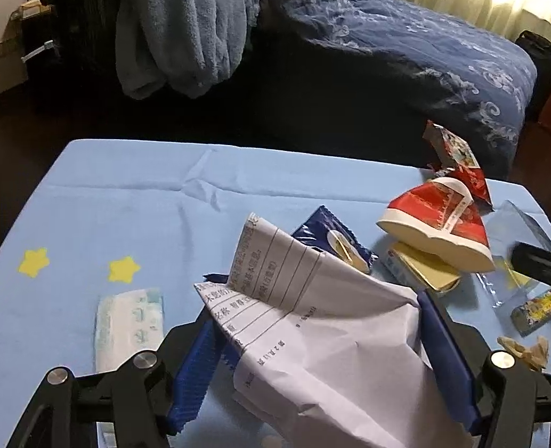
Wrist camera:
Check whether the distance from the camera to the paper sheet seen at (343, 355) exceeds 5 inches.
No.
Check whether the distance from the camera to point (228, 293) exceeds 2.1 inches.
Yes.
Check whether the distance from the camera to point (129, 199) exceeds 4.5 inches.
Yes.
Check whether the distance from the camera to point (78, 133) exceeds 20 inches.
Yes.
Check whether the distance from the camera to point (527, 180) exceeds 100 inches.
No.
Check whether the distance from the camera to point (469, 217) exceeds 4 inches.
Yes.
